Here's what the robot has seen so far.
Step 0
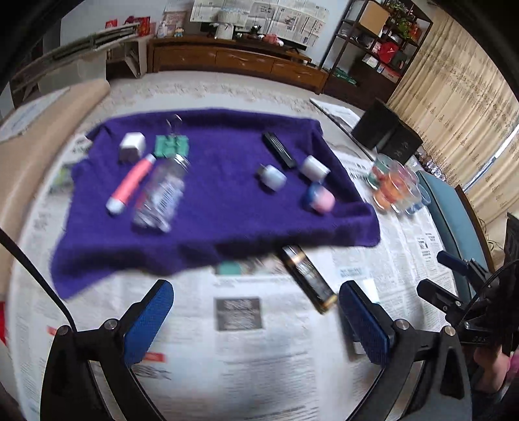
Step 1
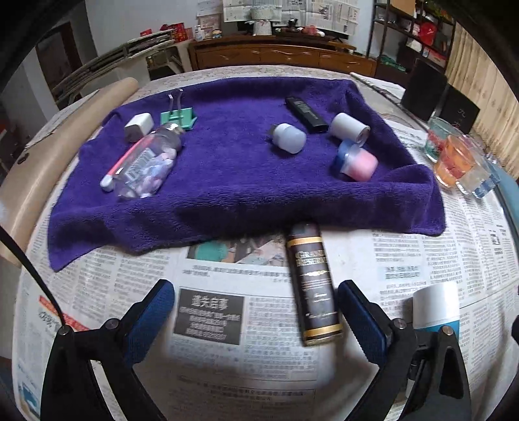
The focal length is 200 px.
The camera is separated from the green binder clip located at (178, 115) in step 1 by 19.2cm.
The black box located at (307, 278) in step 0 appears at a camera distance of 18.4cm.
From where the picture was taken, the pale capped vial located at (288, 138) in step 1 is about 15.6cm away.
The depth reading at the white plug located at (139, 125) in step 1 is 18.2cm.
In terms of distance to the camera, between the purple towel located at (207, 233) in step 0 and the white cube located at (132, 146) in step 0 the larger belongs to the white cube.
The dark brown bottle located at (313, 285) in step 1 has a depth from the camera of 10.7cm.
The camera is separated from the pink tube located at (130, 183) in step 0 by 18.1cm.
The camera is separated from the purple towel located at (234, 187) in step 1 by 10.6cm.
